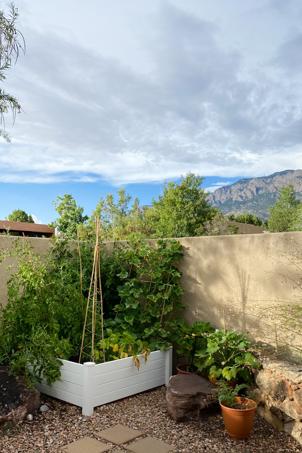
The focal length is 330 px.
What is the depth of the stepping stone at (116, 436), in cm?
273.2
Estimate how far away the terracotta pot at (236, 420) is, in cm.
273.2
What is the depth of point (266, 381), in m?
2.928
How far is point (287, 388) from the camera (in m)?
2.675
